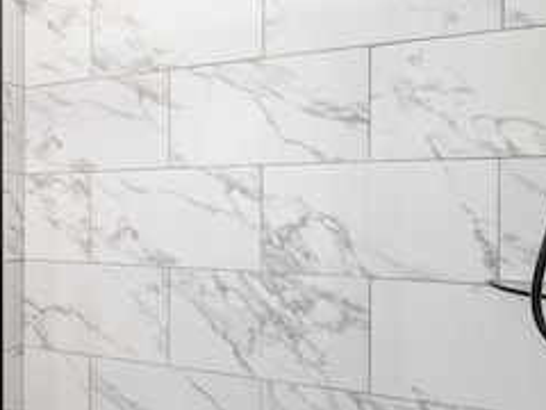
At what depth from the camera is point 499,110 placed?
1.13 meters

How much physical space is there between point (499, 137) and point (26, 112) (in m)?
1.30

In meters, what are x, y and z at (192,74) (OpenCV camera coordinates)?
(-0.21, -0.34, 1.38)

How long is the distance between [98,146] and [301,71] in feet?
2.03

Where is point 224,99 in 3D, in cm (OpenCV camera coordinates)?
(-13, -27, 135)

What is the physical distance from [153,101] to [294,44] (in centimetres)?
41

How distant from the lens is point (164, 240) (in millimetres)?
1425

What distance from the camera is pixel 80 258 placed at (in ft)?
5.02

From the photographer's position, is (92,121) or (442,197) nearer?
(442,197)

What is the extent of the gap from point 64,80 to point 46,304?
0.65 meters

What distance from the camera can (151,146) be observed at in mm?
1437

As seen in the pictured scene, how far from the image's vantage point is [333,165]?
125 cm

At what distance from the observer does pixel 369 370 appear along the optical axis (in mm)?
1225

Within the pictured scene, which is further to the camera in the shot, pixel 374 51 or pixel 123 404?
pixel 123 404

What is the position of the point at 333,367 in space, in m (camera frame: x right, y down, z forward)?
(0.13, 0.37, 1.26)

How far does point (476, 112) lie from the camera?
3.75 feet

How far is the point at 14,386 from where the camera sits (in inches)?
62.8

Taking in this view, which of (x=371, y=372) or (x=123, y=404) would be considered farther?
(x=123, y=404)

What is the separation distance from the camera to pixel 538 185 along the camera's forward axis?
111 cm

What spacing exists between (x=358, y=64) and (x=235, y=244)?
0.51 m

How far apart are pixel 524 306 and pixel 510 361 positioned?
0.37 feet
